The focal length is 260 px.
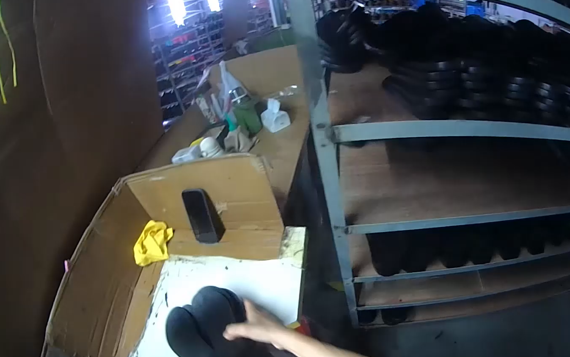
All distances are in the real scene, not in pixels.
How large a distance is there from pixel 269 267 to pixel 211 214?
0.710 ft

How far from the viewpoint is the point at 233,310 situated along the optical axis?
0.47 m

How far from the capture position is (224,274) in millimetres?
652

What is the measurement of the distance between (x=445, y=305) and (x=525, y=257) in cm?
44.0

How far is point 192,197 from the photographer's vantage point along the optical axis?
2.271ft

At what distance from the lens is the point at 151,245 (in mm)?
759

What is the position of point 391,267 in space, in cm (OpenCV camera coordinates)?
(29.8, 25.1, 66.2)

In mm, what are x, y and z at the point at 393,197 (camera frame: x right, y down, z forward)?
(259, 44, 589)

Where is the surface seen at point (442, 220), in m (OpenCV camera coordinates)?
(0.332, 0.084, 0.472)

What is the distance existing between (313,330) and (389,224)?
3.251 ft

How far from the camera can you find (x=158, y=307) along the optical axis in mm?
634

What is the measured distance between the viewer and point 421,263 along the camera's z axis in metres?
0.64

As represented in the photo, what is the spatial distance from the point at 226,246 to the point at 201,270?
0.10 meters

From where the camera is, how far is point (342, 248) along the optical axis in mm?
580

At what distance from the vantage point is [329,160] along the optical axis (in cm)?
42.0

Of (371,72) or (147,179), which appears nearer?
(371,72)

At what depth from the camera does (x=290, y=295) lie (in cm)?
55.2

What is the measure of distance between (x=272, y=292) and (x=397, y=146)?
541mm

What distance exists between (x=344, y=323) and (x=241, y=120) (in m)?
1.14
